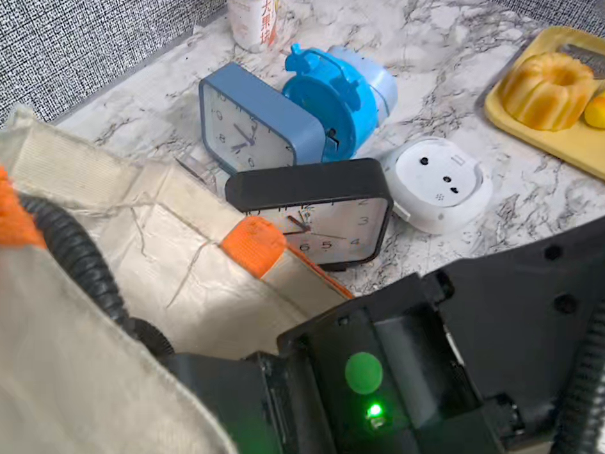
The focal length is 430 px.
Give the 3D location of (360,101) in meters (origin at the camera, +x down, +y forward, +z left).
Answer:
(-0.111, 0.429, -0.051)

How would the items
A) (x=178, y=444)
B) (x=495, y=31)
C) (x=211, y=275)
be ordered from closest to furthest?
1. (x=178, y=444)
2. (x=211, y=275)
3. (x=495, y=31)

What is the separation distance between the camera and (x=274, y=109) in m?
0.417

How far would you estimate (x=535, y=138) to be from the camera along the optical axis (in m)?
0.551

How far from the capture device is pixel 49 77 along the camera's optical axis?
524mm

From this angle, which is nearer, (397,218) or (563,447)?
(563,447)

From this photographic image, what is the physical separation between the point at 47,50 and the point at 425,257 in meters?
0.509

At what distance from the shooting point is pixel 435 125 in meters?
0.564

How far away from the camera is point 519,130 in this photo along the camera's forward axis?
555mm

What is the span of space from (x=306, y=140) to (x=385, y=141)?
16.7cm

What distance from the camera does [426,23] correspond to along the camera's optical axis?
0.667 m

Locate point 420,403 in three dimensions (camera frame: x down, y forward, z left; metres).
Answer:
(0.058, 0.159, -0.040)

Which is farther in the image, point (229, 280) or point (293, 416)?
point (229, 280)

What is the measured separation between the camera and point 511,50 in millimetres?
647

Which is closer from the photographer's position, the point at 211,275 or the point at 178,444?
the point at 178,444

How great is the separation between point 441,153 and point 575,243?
0.341m

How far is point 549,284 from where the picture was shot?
0.158m

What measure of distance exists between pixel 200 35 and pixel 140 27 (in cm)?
8.7

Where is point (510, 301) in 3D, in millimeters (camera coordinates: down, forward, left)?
(24, 160, -69)

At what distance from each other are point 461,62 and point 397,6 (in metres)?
0.137

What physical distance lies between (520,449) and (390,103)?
0.408 m

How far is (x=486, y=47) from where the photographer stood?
648mm

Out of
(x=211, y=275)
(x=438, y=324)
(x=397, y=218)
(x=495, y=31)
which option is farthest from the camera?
(x=495, y=31)
